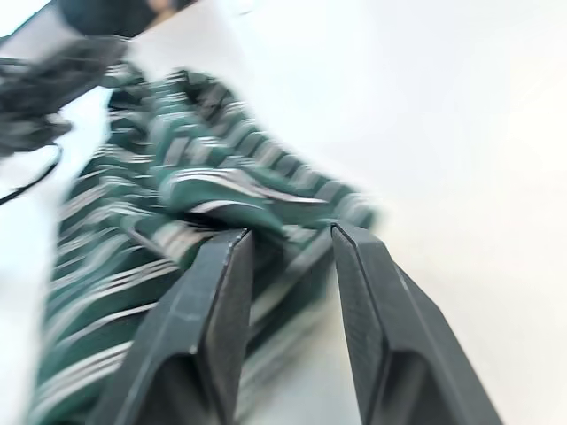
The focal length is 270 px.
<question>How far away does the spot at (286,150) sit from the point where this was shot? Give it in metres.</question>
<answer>0.168 m</answer>
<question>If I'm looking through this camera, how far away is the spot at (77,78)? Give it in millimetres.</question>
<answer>189 mm</answer>
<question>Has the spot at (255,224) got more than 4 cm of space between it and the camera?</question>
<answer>Yep</answer>
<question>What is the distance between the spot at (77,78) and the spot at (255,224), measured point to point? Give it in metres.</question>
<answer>0.198 m</answer>
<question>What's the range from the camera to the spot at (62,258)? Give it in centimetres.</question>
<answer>17.2 cm</answer>
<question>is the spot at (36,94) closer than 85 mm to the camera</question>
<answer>Nope</answer>
